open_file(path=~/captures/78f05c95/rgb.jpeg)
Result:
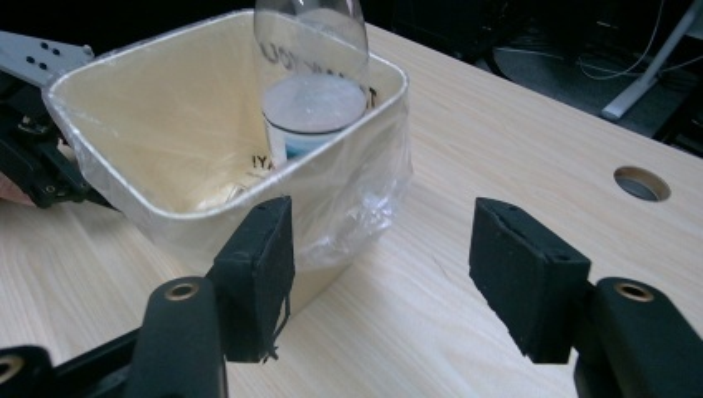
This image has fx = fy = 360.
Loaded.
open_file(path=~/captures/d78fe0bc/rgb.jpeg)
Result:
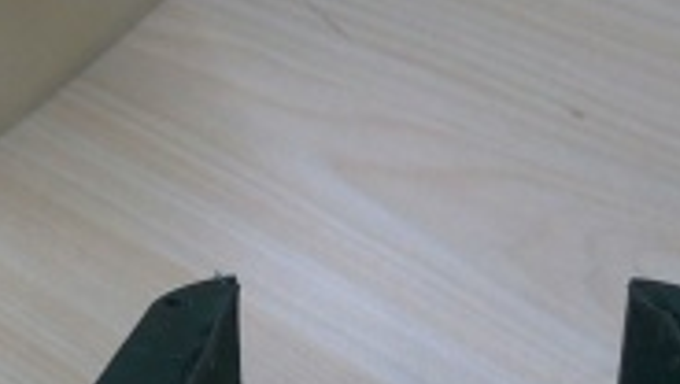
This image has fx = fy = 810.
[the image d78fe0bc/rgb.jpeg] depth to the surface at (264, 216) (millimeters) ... 223
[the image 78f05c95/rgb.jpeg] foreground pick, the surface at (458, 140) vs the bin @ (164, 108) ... bin @ (164, 108)
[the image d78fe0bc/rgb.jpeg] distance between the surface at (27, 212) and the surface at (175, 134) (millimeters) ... 48
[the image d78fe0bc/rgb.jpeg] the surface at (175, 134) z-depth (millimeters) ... 245
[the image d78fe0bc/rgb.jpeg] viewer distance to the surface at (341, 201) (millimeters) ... 226
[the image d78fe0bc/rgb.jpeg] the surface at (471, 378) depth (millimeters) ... 188
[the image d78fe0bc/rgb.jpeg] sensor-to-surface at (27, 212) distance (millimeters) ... 228
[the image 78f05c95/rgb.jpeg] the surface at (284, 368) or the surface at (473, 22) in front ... surface at (284, 368)
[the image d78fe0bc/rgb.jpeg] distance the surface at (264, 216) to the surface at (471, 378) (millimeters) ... 73
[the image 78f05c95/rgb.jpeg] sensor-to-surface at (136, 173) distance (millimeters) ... 250
